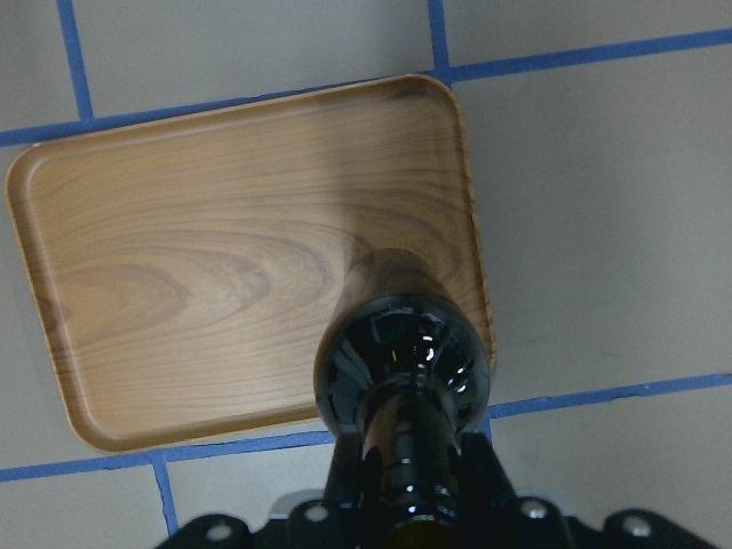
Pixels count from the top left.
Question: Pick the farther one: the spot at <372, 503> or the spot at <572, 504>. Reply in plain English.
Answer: The spot at <572, 504>, it's more distant.

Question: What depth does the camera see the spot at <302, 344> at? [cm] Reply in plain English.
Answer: The camera is 37.9 cm from the spot at <302, 344>.

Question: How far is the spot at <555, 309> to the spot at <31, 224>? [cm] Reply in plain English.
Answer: Roughly 37.2 cm in a straight line.

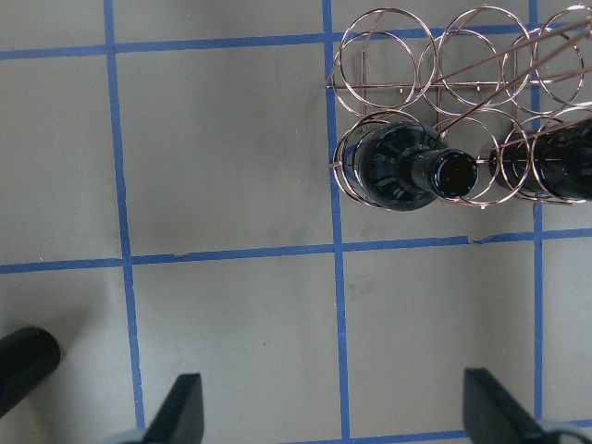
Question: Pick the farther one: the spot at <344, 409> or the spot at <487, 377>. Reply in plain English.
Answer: The spot at <344, 409>, it's more distant.

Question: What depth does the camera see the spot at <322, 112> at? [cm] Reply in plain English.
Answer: The camera is 48.4 cm from the spot at <322, 112>.

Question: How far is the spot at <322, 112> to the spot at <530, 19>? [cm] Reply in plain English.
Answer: Roughly 25.8 cm in a straight line.

